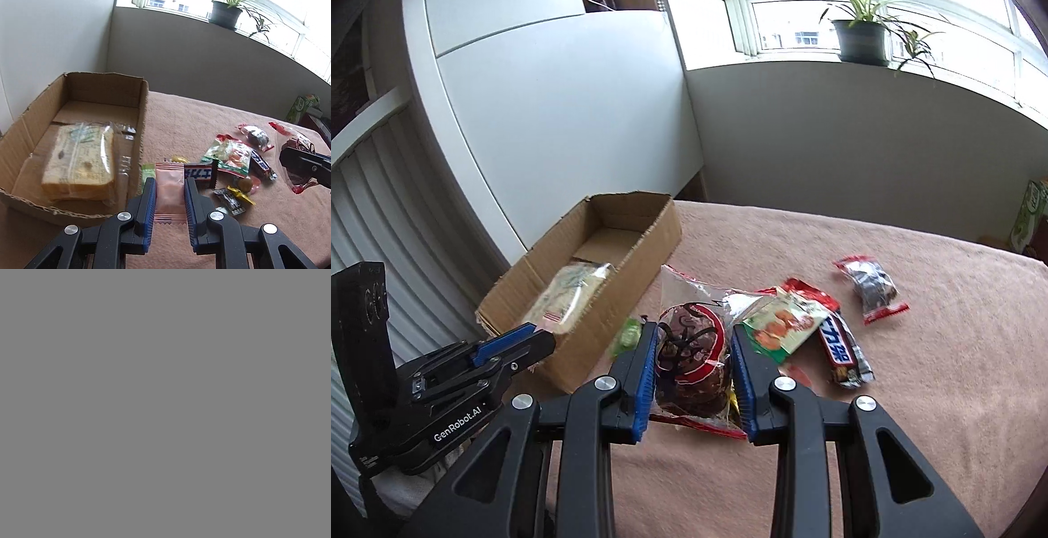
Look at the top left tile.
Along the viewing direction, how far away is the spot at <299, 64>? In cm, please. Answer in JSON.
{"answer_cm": 71.8}

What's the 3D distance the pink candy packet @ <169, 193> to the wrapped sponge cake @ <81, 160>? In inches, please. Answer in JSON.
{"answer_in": 4.3}

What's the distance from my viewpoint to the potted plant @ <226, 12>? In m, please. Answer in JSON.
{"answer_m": 0.601}

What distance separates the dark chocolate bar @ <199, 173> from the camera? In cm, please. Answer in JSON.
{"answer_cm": 21.6}

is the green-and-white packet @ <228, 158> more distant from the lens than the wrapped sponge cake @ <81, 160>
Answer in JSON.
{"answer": true}

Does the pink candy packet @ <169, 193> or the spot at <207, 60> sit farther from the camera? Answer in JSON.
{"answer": "spot at <207, 60>"}

